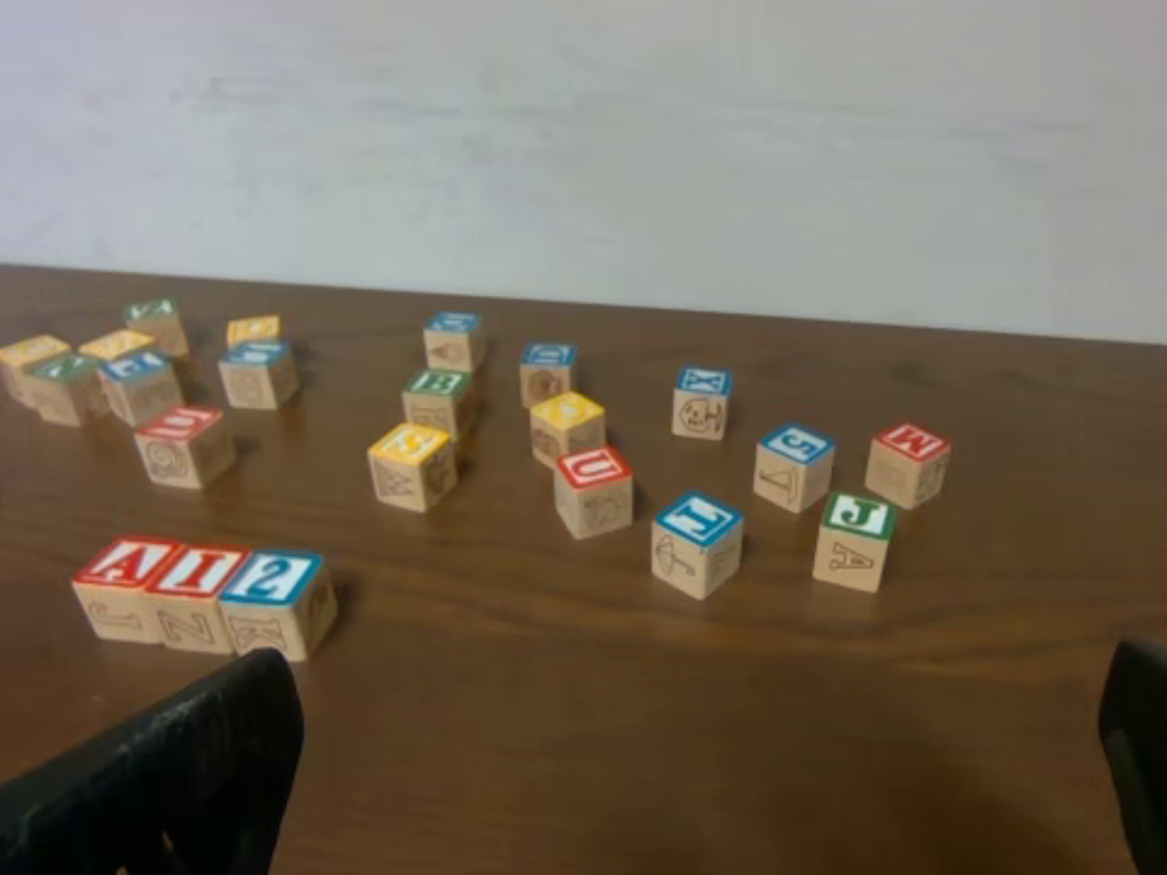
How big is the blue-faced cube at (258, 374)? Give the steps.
True size ≈ 4.0 cm
Edge pixels: (258, 341), (258, 407)
Apparent size = 407 - 341 = 66 px
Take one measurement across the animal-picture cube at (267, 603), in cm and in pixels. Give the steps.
True size ≈ 4.3 cm
Edge pixels: (222, 599), (336, 609)
Apparent size = √((336 - 222)² + (609 - 599)²) = 114 px
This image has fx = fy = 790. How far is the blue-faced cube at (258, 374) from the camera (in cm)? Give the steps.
Depth = focal length · true size / apparent size = 790 · 4.0 / 66 = 47.9 cm
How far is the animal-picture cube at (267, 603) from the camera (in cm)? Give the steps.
Depth = focal length · true size / apparent size = 790 · 4.3 / 114 = 29.8 cm
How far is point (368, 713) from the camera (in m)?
0.291
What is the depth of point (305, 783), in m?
0.090
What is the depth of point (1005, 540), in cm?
39.1
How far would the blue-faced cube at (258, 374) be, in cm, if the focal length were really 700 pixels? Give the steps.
Depth = focal length · true size / apparent size = 700 · 4.0 / 66 = 42.4 cm
